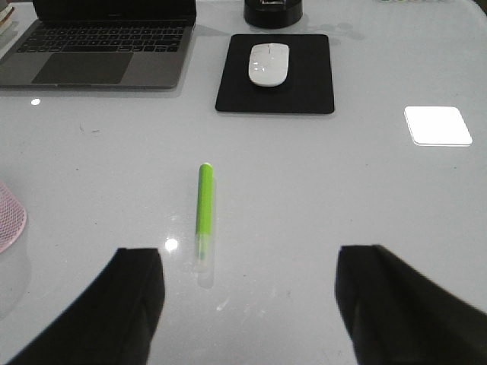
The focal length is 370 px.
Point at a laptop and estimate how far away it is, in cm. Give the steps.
Pixel: (99, 43)
Edges: (14, 44), (188, 44)
Size in the image = 188 - 14 = 174 px
Actual size ≈ 30.1 cm
Depth = focal length × actual size / size in the image = 370 × 30.1 / 174 = 64.0 cm
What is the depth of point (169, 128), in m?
0.501
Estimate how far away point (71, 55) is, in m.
0.613
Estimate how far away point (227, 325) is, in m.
0.326
